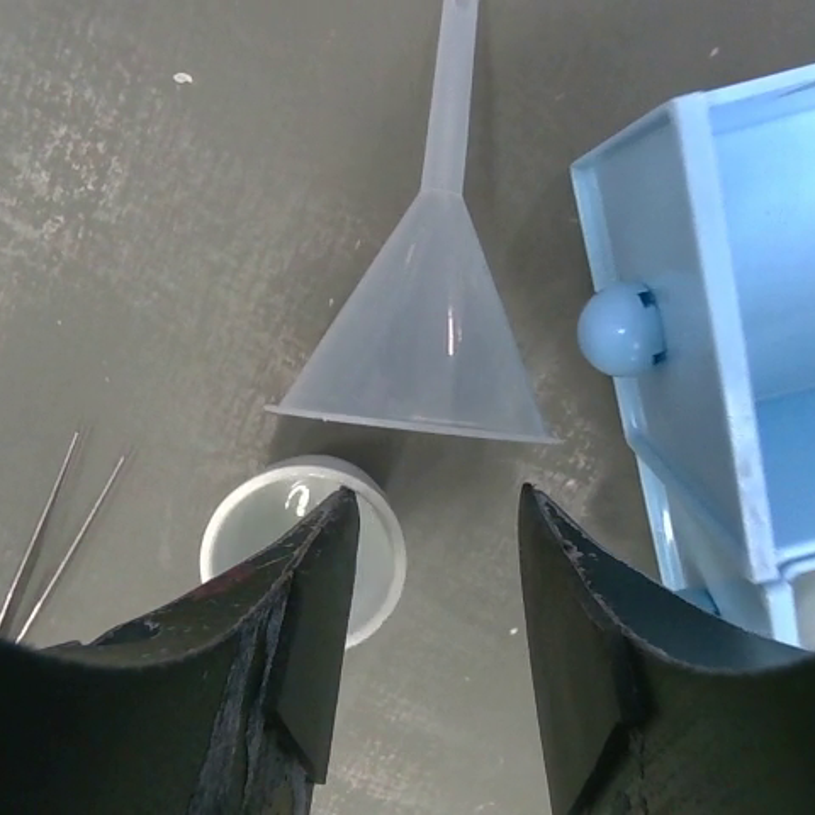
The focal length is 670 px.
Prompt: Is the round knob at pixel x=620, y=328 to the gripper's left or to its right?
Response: Right.

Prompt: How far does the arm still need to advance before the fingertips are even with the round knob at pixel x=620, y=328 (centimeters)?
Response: 1.5 cm.

